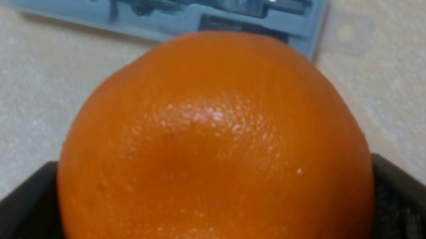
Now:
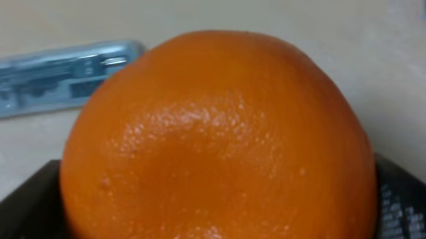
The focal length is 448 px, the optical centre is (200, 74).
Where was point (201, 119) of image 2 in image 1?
moved
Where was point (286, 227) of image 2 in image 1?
moved
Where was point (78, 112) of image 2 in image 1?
hidden
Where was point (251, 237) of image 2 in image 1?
moved
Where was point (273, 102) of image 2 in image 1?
moved
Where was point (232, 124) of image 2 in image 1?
moved
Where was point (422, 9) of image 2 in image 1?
out of view
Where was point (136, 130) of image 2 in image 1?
moved
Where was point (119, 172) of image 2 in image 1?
moved
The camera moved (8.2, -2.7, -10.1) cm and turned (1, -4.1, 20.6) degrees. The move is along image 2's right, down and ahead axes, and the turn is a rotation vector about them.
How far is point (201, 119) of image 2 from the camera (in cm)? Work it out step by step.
Same point in image 1: it moved, so can't triangulate
Depth by eye ≈ 7.9 cm
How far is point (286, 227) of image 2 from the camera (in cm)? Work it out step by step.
Same point in image 1: it moved, so can't triangulate
Depth by eye ≈ 7.6 cm
